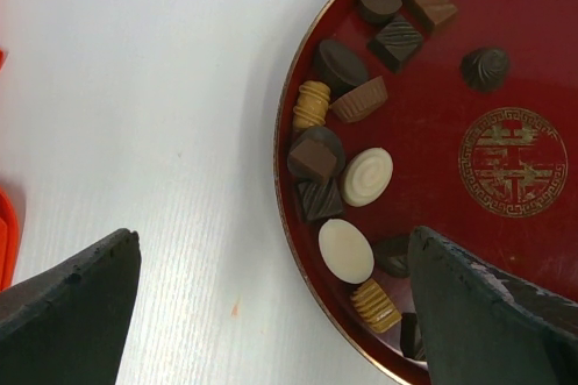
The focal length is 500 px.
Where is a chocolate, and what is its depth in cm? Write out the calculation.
Position in the image: (395, 44)
Endpoints: (381, 59), (413, 27)
Size in pixels = √((413 - 381)² + (59 - 27)²) = 45 px
True size ≈ 2.8 cm
Distance from the camera = focal length · true size / size in pixels = 500 · 2.8 / 45 = 31.1 cm
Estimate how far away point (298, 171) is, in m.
0.296
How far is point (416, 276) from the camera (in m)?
0.138
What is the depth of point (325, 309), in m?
0.282
